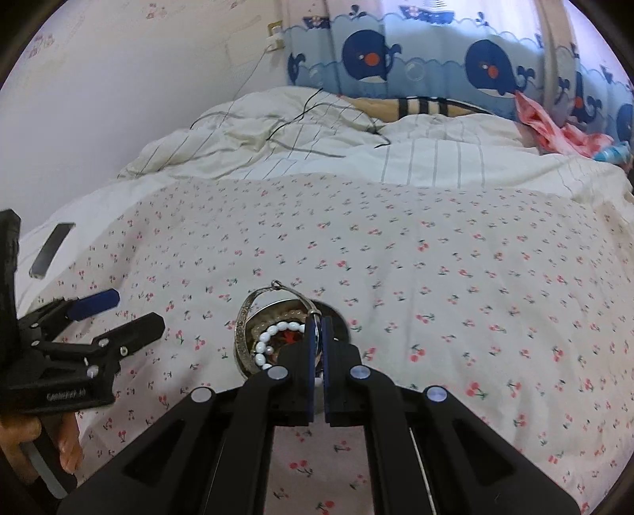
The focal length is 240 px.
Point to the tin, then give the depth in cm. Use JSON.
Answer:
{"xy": [341, 321], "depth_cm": 20.3}

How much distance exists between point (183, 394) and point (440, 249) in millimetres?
343

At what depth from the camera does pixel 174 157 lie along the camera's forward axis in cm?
58.2

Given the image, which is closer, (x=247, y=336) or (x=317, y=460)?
(x=317, y=460)

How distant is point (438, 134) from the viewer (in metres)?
0.56

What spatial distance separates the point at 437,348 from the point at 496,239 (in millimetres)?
203

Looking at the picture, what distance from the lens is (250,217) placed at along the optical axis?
42.5 cm

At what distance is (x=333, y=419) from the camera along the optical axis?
0.216 feet

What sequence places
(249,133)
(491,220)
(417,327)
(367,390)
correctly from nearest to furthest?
1. (367,390)
2. (417,327)
3. (491,220)
4. (249,133)

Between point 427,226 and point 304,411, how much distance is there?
1.026 feet

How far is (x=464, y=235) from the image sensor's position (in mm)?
296

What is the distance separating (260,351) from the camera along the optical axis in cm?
18.5

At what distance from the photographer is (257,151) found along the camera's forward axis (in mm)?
696

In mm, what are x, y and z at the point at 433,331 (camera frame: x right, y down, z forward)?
(109, 62, 207)

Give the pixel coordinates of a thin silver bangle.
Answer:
[241, 324]

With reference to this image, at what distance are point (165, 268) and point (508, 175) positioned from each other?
685 millimetres

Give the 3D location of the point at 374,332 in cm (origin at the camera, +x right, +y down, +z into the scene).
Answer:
(5.5, 6.4, 22.7)

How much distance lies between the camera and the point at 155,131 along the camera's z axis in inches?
24.99

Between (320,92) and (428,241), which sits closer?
(428,241)

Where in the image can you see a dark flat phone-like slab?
(52,250)
